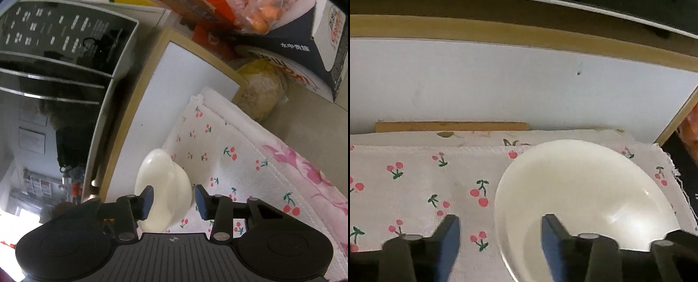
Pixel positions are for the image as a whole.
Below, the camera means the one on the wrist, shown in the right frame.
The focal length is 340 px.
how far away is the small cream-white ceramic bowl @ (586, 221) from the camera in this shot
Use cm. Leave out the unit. 20.5
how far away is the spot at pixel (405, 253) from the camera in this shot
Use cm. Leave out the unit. 8.4
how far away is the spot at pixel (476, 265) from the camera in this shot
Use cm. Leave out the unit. 17.9
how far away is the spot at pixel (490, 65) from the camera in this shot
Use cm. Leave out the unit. 22.4
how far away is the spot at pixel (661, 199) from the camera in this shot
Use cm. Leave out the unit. 19.9
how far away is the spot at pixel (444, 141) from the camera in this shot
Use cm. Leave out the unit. 23.1
